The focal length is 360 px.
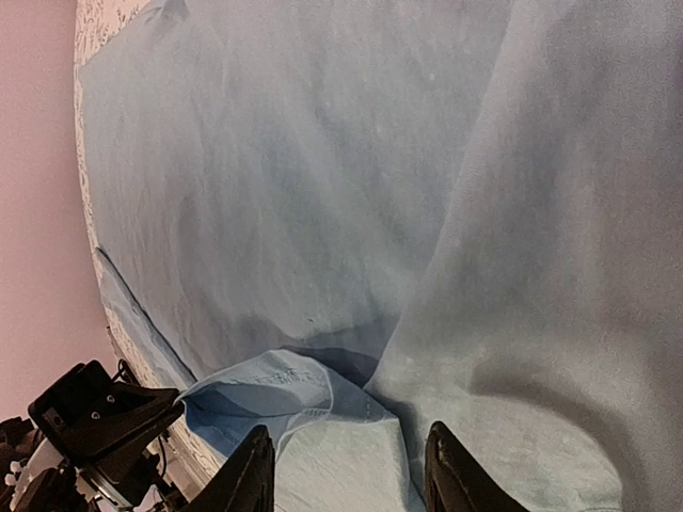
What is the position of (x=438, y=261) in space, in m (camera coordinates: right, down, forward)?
(0.028, 0.002, 0.105)

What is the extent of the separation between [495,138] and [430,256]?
1.57 inches

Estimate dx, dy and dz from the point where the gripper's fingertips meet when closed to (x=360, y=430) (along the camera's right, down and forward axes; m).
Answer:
(0.006, 0.025, 0.053)

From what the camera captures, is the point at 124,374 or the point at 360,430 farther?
the point at 124,374

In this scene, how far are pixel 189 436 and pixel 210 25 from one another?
1.557ft

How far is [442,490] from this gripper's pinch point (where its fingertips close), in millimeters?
31

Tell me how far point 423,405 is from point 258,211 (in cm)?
10.6

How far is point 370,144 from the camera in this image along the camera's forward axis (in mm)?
110

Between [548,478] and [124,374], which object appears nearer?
[548,478]

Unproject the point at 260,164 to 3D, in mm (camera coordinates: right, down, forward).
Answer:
(-35, -38, 150)

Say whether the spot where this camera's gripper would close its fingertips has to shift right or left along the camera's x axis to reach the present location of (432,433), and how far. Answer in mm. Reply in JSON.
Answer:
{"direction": "right", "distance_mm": 22}

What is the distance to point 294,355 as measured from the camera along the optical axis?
164mm

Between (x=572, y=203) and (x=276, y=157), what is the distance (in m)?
0.109

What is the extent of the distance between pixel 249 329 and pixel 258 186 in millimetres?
85

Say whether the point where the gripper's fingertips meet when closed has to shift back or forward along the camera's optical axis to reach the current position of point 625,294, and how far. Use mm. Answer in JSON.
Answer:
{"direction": "back", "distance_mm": 24}

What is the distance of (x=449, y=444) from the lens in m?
0.077

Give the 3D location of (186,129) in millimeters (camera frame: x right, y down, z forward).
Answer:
(-91, -72, 190)

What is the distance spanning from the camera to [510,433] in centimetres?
10.1

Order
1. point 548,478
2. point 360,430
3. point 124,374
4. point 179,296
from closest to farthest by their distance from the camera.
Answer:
point 548,478 → point 360,430 → point 179,296 → point 124,374

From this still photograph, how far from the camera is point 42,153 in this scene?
48.4 cm

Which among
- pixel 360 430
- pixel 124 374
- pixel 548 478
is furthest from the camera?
pixel 124 374

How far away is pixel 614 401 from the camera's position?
0.076 metres

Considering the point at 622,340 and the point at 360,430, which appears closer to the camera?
the point at 622,340

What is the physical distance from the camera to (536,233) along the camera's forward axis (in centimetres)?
8.3

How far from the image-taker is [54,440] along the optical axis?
164mm

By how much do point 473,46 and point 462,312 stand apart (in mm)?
75

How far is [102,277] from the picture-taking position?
545 mm
